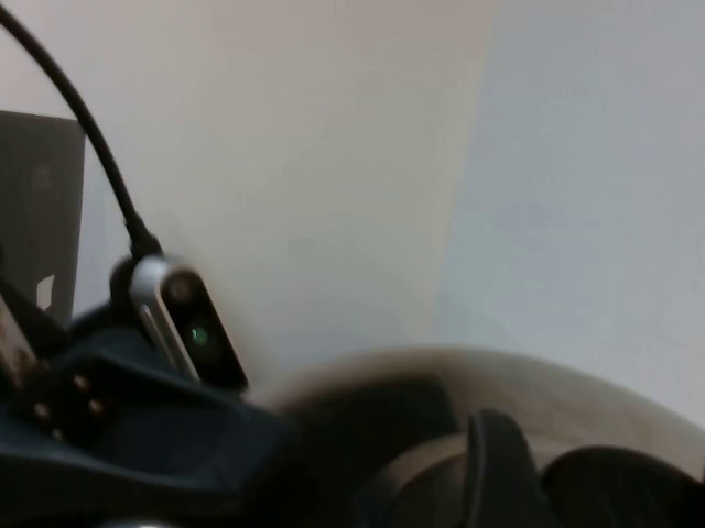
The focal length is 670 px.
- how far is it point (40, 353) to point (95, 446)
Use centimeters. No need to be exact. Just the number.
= 3
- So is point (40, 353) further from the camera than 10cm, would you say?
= yep
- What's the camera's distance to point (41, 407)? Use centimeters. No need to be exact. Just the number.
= 16
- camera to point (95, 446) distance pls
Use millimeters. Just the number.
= 151
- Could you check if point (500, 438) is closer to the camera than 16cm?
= yep
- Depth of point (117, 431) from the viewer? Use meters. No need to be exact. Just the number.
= 0.15
